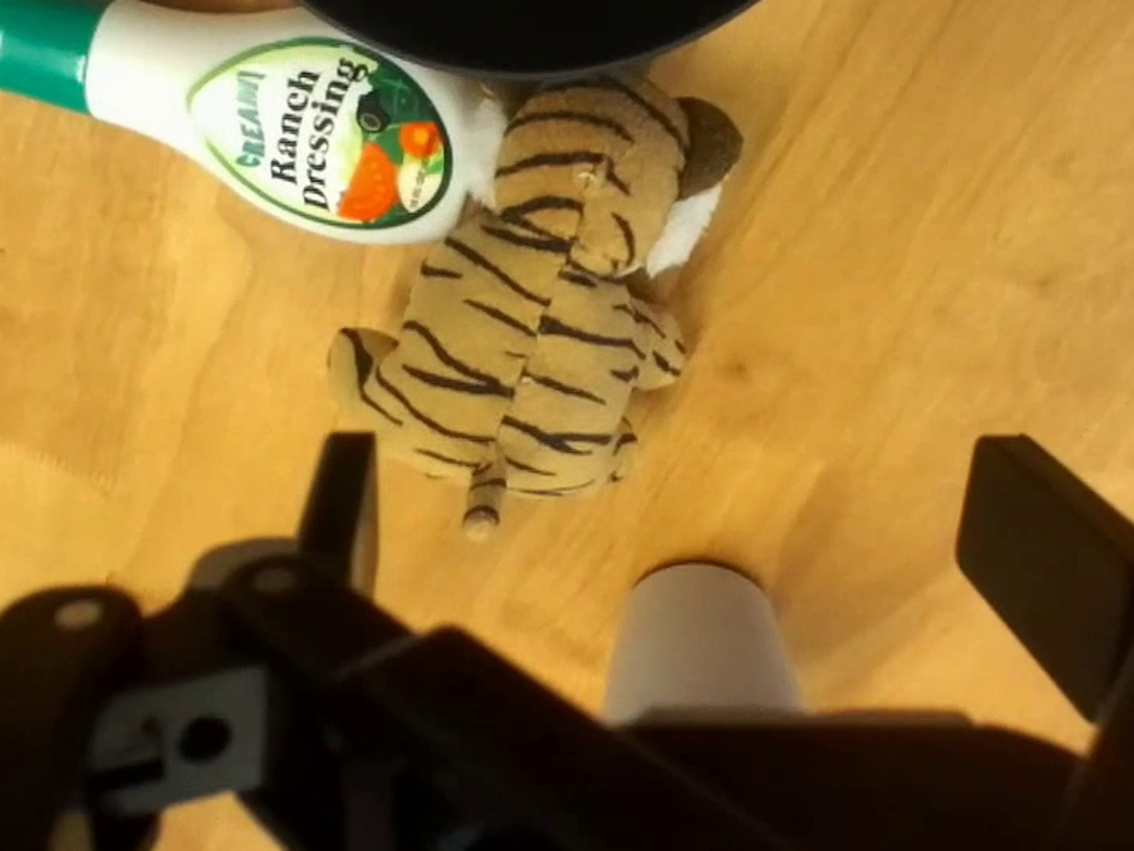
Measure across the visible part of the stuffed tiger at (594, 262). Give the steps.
Physical size: about 12.3 cm
Endpoints: (426, 472), (718, 110)
Size in the image = sqrt((718 - 426)^2 + (472 - 110)^2) = 465 px
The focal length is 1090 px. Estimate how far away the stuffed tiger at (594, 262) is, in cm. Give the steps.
Depth = focal length * physical size / size in the image = 1090 * 12.3 / 465 = 28.8 cm
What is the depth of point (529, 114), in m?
0.278
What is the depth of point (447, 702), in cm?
8.9
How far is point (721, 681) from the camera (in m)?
0.350
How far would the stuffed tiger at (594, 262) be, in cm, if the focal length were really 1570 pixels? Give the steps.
Depth = focal length * physical size / size in the image = 1570 * 12.3 / 465 = 41.5 cm
